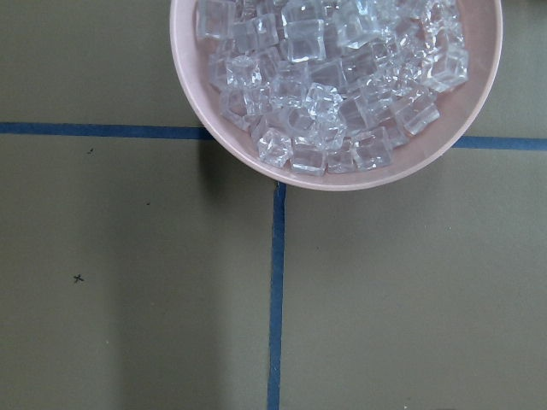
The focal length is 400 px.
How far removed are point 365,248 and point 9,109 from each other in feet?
1.063

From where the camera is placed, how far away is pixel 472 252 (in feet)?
1.108

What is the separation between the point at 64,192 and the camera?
334 mm

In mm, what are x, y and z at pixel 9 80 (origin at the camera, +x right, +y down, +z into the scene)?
(-224, -104, 334)

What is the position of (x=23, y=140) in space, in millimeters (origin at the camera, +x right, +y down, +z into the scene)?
(-213, -54, 334)

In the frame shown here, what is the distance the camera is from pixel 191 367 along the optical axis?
336 millimetres

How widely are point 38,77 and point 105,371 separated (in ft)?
0.842

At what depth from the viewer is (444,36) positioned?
270 millimetres

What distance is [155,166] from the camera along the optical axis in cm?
33.5

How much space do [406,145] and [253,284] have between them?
166mm

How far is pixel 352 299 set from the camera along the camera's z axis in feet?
1.105

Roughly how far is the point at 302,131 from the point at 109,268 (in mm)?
200

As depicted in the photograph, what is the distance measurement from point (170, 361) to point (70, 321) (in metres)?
0.091

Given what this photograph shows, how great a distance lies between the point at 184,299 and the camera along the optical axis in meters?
0.336

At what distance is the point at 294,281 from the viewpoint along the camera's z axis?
1.103ft

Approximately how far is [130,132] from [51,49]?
0.098 metres

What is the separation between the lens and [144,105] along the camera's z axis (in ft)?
1.097

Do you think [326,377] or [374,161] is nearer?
[374,161]

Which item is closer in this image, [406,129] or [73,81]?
[406,129]

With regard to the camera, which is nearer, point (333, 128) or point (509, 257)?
point (333, 128)

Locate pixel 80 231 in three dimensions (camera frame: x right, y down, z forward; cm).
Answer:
(-16.4, 2.3, 33.5)
